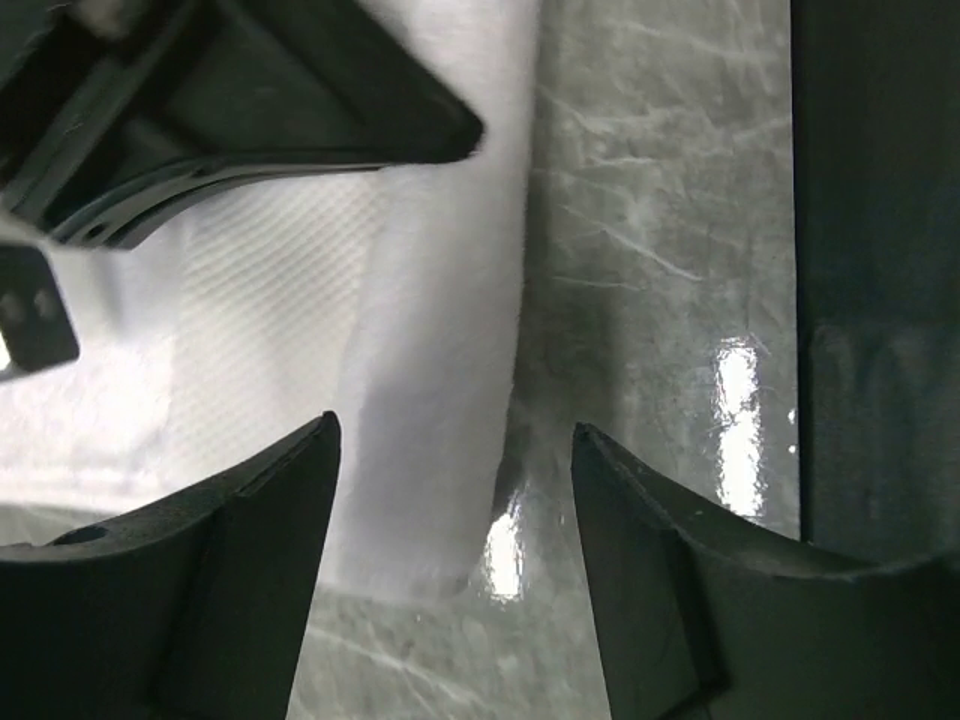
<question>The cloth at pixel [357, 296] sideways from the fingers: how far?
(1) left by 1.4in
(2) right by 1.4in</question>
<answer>(1) left by 1.4in</answer>
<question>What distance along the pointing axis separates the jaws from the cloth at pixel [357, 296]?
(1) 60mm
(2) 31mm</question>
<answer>(1) 60mm</answer>
